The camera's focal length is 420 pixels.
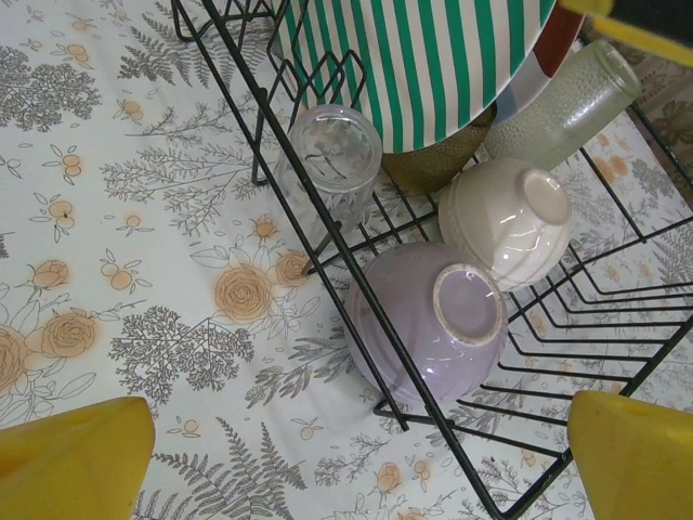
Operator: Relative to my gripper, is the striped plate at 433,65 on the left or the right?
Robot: right
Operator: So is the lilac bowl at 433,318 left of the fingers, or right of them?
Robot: right
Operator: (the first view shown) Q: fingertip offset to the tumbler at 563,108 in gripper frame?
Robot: right: 17.5 centimetres, up: 3.3 centimetres, forward: 30.0 centimetres
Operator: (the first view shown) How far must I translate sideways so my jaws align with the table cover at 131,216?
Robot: left: 15.2 centimetres
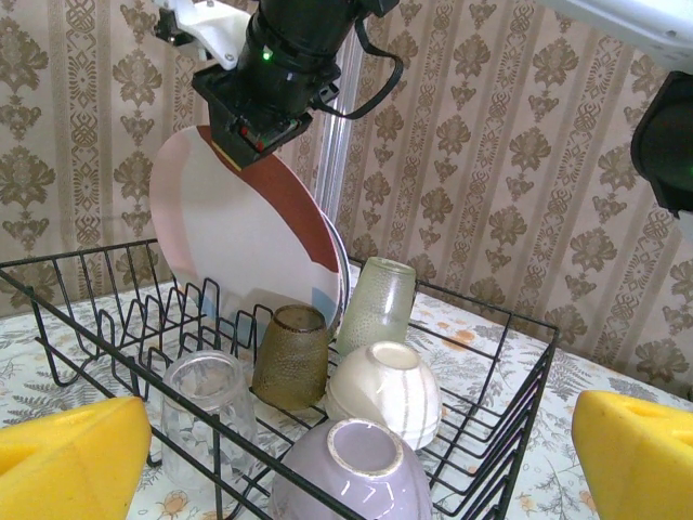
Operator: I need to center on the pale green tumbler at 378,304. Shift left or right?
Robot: right
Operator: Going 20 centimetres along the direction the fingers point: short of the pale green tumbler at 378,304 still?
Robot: yep
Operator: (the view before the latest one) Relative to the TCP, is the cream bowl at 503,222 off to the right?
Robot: yep
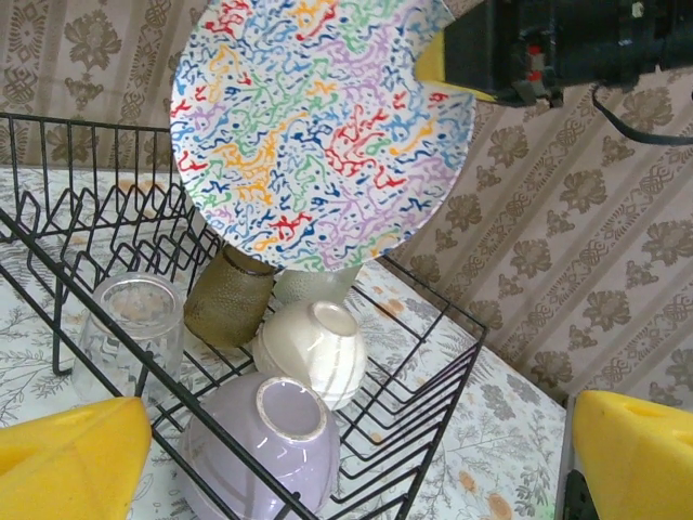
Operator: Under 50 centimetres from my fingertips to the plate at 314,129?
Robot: yep
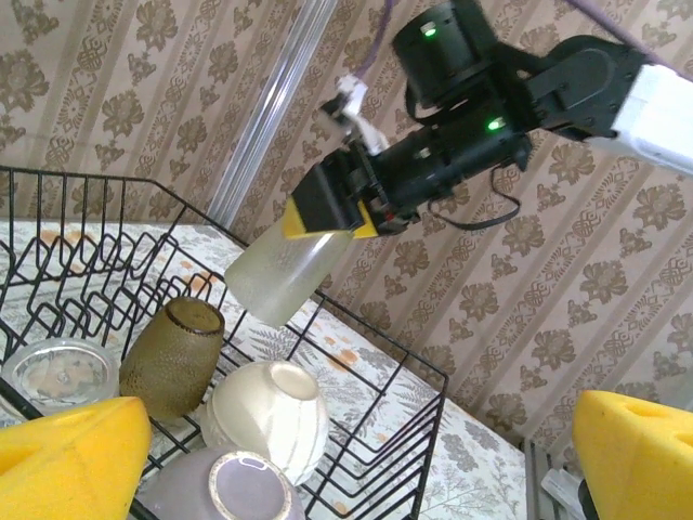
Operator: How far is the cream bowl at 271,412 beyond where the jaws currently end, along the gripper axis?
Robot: 17.4 centimetres
